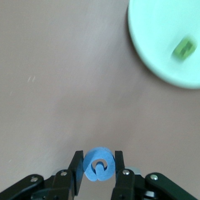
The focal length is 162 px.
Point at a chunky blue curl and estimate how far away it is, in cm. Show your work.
Pixel: (98, 163)
Opposite edges: (97, 147), (100, 180)
Apparent span = √((100 − 97)² + (180 − 147)²) = 33 px
Actual span ≈ 3.2 cm
Distance = focal length × actual span ÷ apparent span = 162 × 3.2 ÷ 33 = 15.7 cm
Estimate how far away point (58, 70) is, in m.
0.241
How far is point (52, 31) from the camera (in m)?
0.234
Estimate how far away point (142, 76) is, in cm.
24.9
